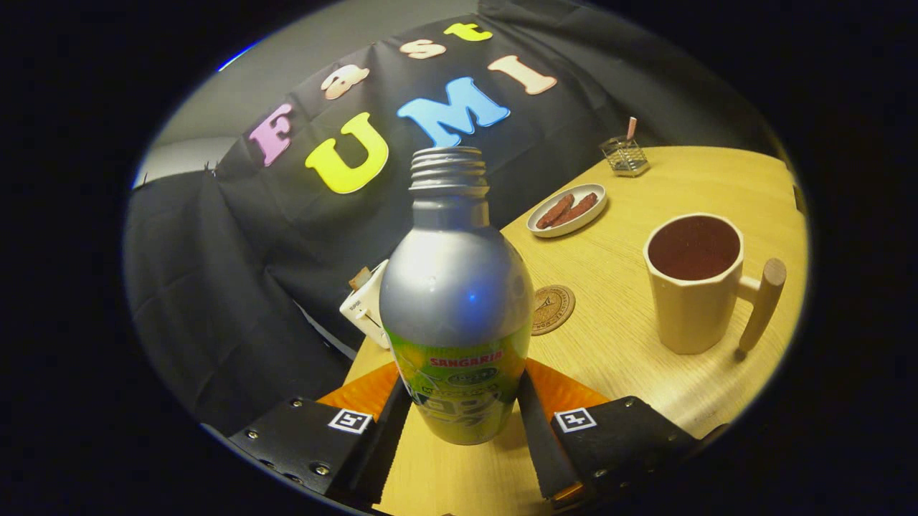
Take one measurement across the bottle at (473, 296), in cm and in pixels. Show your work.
Real span ≈ 5.8 cm
Endpoints: (380, 288), (532, 301)
Span in the image = √((532 - 380)² + (301 - 288)²) = 153 px
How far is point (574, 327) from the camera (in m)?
0.256
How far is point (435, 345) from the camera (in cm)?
7.6
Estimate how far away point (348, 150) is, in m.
0.677
